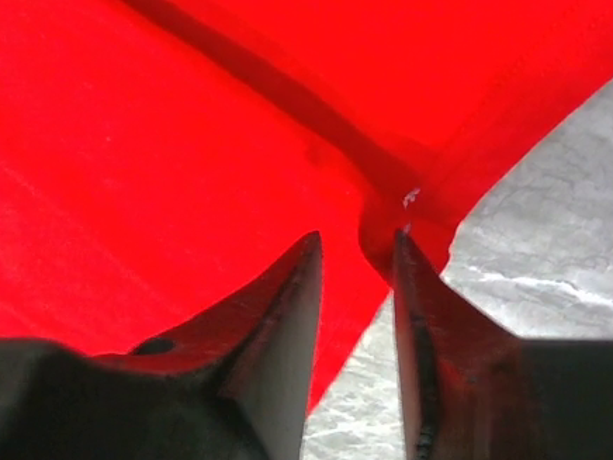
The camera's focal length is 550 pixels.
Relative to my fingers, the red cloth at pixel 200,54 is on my left.
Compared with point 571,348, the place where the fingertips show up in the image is higher.
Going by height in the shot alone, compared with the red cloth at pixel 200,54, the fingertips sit lower.
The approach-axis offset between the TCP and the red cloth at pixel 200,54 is 5.5 centimetres.
